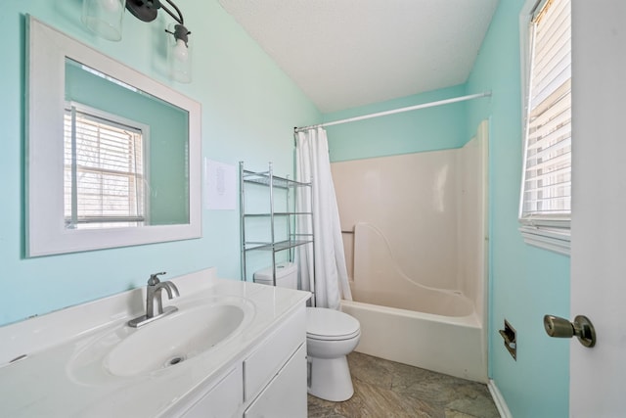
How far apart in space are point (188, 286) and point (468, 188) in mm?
2139

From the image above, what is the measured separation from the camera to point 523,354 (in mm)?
1017

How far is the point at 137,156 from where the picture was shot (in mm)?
888

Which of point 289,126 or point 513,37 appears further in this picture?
point 289,126

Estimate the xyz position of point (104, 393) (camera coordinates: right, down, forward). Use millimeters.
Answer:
(-429, 378, 453)

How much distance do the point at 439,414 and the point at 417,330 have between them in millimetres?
452

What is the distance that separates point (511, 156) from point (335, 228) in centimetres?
126

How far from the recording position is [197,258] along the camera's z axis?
3.59 feet

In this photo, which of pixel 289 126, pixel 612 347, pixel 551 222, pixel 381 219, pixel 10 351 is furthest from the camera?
pixel 381 219

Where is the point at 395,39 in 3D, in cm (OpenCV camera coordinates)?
(56, -116, 151)

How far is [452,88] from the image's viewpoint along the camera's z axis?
2.11 meters

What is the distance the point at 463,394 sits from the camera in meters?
1.38

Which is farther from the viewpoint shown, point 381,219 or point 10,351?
point 381,219

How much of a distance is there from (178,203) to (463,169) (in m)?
2.24

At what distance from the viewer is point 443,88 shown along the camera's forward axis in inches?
83.9

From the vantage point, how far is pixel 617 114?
339mm

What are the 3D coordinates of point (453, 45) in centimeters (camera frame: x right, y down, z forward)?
(99, -116, 156)

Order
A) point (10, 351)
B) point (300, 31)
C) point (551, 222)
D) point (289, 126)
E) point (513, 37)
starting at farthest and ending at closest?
1. point (289, 126)
2. point (300, 31)
3. point (513, 37)
4. point (551, 222)
5. point (10, 351)

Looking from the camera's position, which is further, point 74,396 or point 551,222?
point 551,222

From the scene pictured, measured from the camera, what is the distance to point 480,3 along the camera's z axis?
1241 mm

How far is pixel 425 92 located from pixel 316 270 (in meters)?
2.03

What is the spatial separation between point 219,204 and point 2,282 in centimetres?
75

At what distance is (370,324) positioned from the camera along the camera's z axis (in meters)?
1.75
